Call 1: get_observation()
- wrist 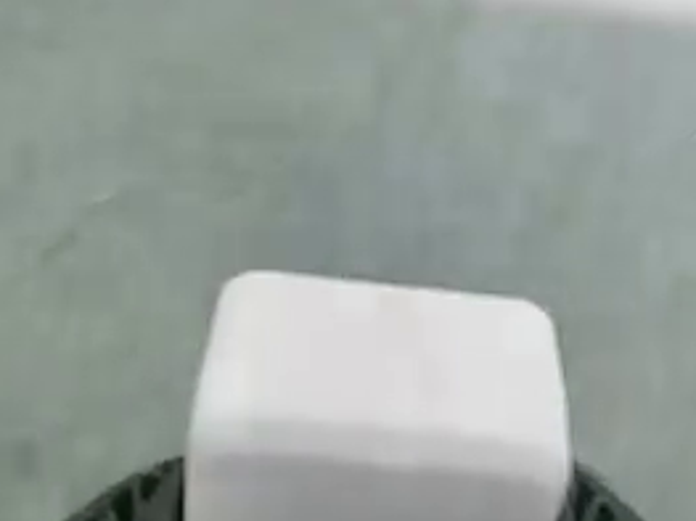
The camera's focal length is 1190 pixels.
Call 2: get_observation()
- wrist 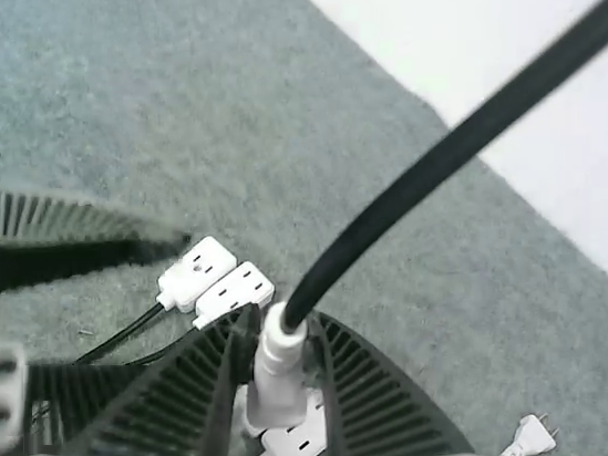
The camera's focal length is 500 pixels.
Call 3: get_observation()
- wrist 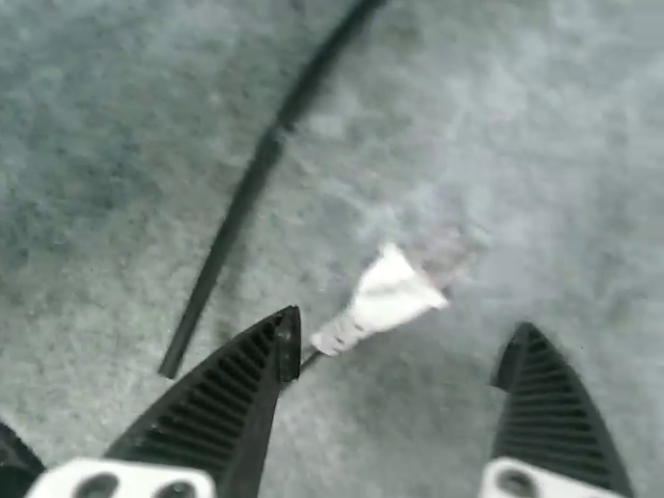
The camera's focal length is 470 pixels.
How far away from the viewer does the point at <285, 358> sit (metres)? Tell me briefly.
0.12 metres or so.
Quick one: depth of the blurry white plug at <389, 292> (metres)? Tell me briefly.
Estimated at 0.14 metres.
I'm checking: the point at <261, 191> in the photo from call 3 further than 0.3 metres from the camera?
Nope.
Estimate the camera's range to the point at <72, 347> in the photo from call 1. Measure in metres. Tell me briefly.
Maybe 0.26 metres.
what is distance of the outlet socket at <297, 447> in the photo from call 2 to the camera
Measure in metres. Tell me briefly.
About 0.29 metres from the camera.
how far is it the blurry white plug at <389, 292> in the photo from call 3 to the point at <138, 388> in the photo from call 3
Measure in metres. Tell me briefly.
Just about 0.08 metres.
